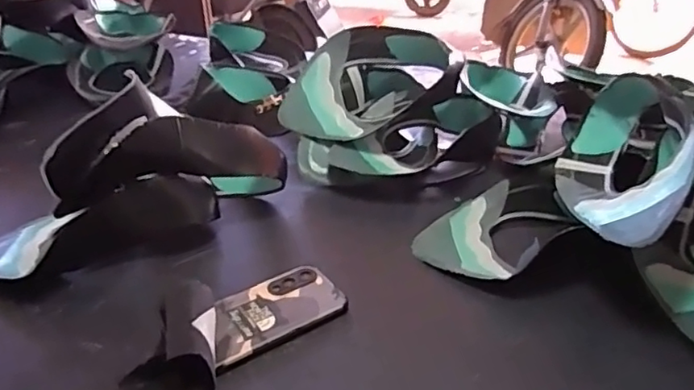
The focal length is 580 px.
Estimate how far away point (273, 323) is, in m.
0.557
